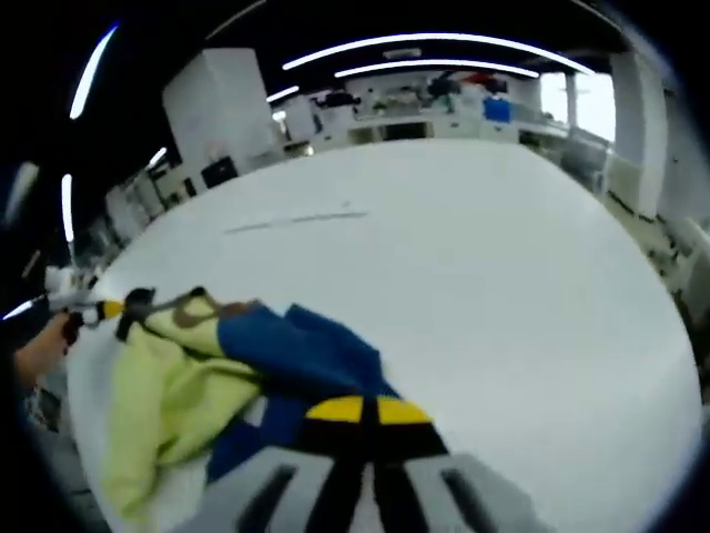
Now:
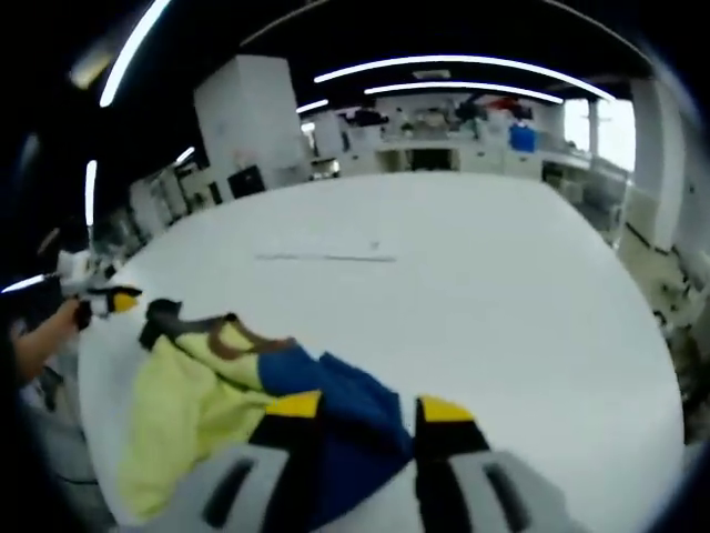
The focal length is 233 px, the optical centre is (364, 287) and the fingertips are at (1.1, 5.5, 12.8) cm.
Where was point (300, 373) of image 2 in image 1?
[264, 333]
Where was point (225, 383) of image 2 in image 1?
[192, 357]
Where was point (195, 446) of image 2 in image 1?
[160, 425]
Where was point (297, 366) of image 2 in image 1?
[262, 326]
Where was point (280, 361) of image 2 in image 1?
[242, 323]
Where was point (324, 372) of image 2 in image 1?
[292, 329]
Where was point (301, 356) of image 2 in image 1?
[265, 315]
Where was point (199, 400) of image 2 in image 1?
[164, 376]
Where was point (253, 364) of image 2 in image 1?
[213, 329]
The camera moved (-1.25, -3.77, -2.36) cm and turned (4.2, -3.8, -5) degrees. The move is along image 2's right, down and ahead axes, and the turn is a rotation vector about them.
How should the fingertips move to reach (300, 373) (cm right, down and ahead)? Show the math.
In image 1: (264, 333)
Lens distortion: too large to triangulate
Depth: about 17.6 cm
Right of the camera: about -5.2 cm
Down from the camera: about 7.0 cm
Offset = (right, down, depth) - fingertips = (-5.2, 7.0, 17.6) - (1.1, 5.5, 12.8) = (-6.3, 1.5, 4.8) cm
Is that point where the fingertips would close? no
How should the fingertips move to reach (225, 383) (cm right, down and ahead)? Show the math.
In image 1: (192, 357)
Lens distortion: too large to triangulate
Depth: about 20.0 cm
Right of the camera: about -14.7 cm
Down from the camera: about 10.1 cm
Offset = (right, down, depth) - fingertips = (-14.7, 10.1, 20.0) - (1.1, 5.5, 12.8) = (-15.8, 4.6, 7.2) cm
Is that point where the fingertips would close? no
